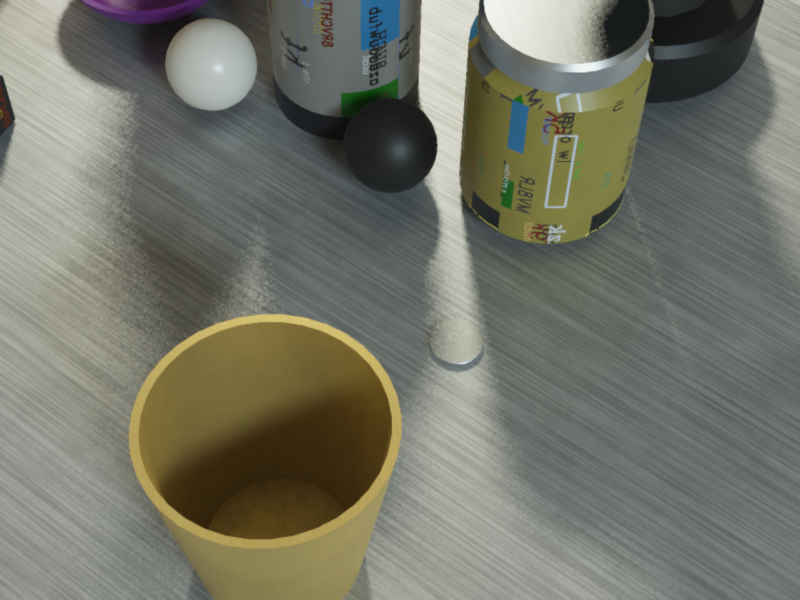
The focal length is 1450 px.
Question: Work out how far the point at (763, 296) is from the camera's viewpoint. Tell me briefly.
Answer: I'd estimate 593 mm.

Question: Is the gap between the camera and the jar at (553, 113) smaller than 1200 mm? Reply YES or NO.
Answer: YES

Question: Quick one: depth of the cup at (268, 455)? Tell me briefly.
Answer: Roughly 525 mm from the viewpoint.

